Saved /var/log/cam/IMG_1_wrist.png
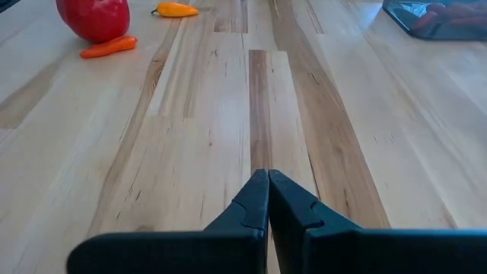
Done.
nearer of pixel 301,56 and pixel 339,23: Pixel 301,56.
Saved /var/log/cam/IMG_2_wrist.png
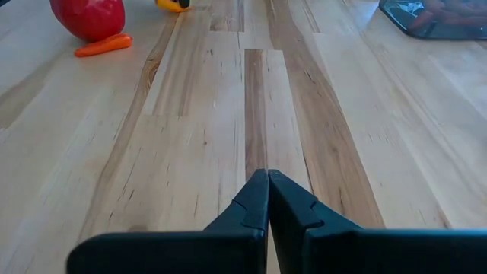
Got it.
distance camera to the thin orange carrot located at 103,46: 255mm.
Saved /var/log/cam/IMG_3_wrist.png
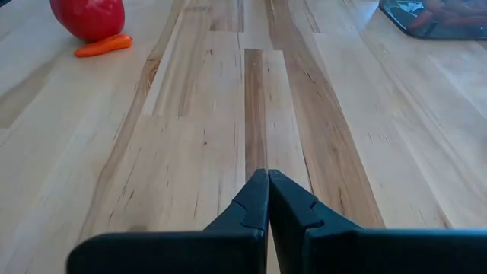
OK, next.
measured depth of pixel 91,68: 242mm.
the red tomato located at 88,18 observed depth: 237mm.
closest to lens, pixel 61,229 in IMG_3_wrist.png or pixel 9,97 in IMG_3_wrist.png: Pixel 61,229 in IMG_3_wrist.png.
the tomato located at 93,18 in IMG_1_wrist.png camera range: 238mm.
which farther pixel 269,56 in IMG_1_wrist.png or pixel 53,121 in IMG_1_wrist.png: Pixel 269,56 in IMG_1_wrist.png.
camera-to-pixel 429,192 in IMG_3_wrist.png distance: 172mm.
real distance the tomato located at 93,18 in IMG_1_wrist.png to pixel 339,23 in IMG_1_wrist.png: 302mm.
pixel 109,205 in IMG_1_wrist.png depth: 153mm.
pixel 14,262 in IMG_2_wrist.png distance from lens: 129mm.
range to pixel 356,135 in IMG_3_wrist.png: 204mm.
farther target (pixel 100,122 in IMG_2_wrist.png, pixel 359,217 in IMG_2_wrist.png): Pixel 100,122 in IMG_2_wrist.png.
